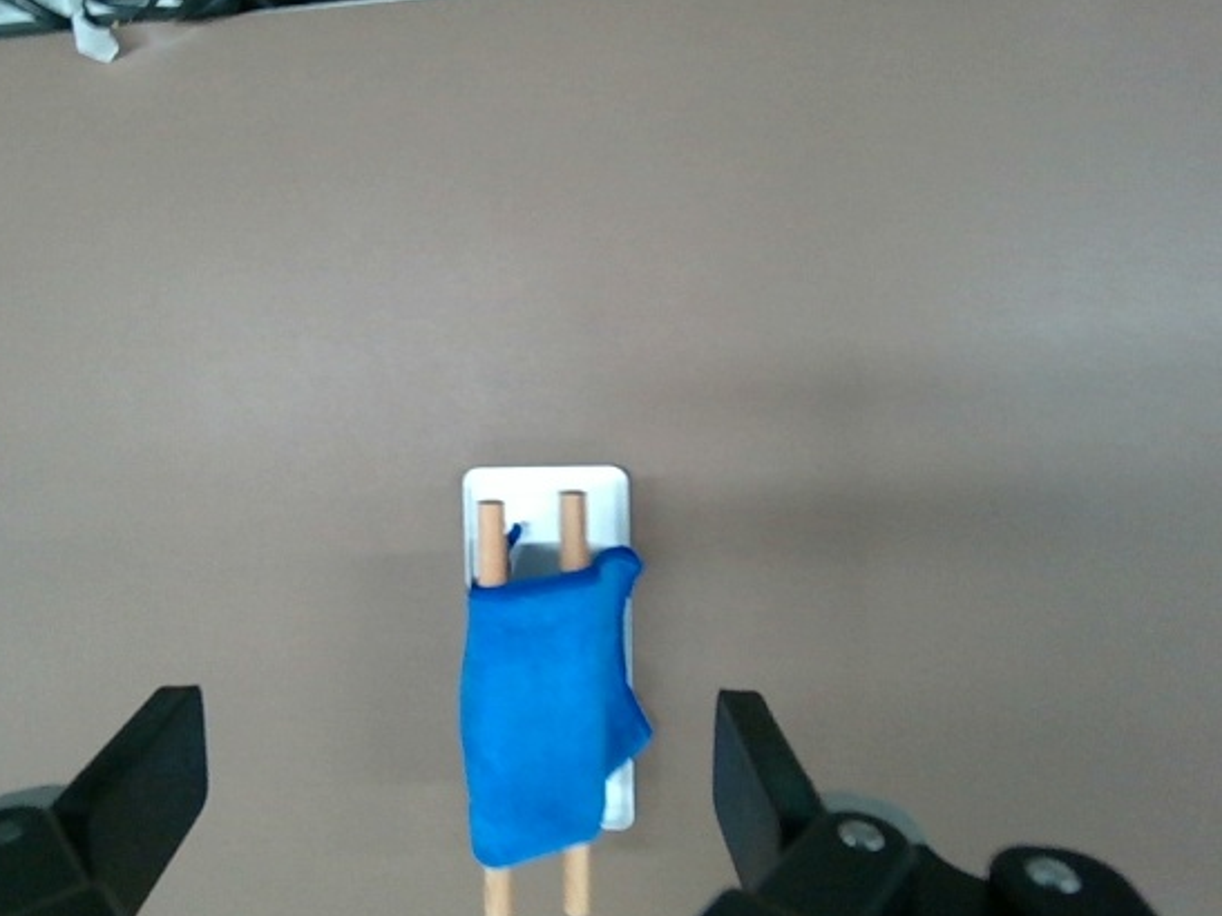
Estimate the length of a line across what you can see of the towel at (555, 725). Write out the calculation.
Real size: about 14.7 cm
Opposite edges: (545, 578), (564, 847)
Apparent size = sqrt((564 - 545)^2 + (847 - 578)^2) = 270 px
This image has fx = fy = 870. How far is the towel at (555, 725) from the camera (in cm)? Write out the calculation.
Distance from the camera = focal length * real size / apparent size = 870 * 14.7 / 270 = 47.4 cm
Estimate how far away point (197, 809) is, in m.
0.15
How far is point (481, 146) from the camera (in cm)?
56.3
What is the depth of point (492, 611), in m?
0.43
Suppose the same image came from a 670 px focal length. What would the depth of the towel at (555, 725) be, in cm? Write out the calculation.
Distance from the camera = focal length * real size / apparent size = 670 * 14.7 / 270 = 36.5 cm
